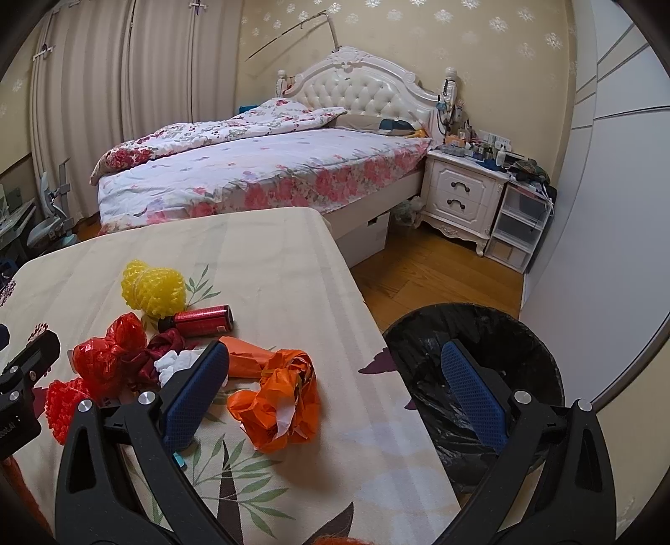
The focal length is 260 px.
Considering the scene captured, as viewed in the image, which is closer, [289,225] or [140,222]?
[289,225]

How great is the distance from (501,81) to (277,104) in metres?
1.925

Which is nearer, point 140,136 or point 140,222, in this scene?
point 140,222

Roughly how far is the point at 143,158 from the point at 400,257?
57.84 inches

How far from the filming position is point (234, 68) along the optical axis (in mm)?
2219

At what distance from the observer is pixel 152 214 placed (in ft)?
1.487

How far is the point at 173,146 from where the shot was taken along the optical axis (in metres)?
0.981

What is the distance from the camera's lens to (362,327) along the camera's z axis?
22.6 centimetres

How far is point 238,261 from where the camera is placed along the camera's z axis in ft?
0.978

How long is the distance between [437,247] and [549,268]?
0.769 m

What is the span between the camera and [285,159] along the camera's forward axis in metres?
0.808

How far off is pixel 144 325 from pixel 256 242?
180 millimetres

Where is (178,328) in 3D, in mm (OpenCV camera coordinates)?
(-136, 50, 190)

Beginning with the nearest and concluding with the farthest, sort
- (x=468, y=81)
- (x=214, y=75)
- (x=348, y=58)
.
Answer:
(x=468, y=81), (x=348, y=58), (x=214, y=75)

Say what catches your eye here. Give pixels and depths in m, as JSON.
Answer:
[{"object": "wooden floor", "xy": [426, 268], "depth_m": 1.371}, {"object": "black liner", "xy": [423, 370], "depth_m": 0.320}, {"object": "white nightstand", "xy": [464, 197], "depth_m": 1.414}, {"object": "orange bag", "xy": [278, 401], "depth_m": 0.112}]

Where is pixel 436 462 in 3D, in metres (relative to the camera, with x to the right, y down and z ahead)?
(0.067, 0.127, 0.127)

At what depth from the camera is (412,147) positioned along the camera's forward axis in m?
1.315

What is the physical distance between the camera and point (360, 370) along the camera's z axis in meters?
0.190
